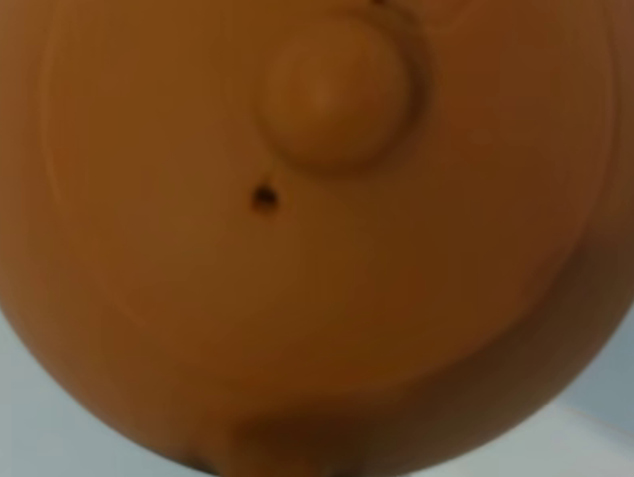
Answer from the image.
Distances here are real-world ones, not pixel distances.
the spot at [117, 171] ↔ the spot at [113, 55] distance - 1 cm
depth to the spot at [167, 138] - 9 cm
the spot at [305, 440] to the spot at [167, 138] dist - 3 cm
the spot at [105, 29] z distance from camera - 9 cm
